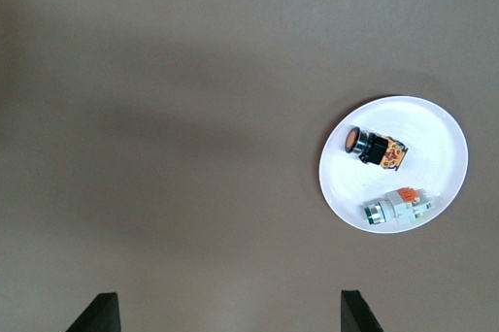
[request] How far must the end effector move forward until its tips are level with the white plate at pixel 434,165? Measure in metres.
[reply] Approximately 0.318 metres.
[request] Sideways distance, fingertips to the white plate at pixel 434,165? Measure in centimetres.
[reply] Looks like 24.4 centimetres right.
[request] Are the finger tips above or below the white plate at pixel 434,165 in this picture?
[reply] The finger tips appear below the white plate at pixel 434,165 in the picture.
